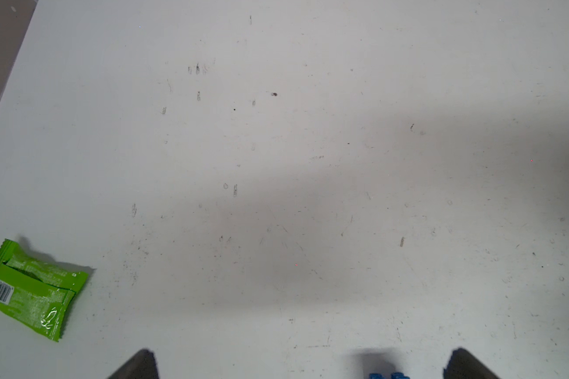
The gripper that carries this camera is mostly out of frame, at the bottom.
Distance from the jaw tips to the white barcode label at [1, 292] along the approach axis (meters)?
~0.125 m.
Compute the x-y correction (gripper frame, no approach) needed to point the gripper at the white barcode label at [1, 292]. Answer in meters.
Left 0.250 m and down 0.092 m.
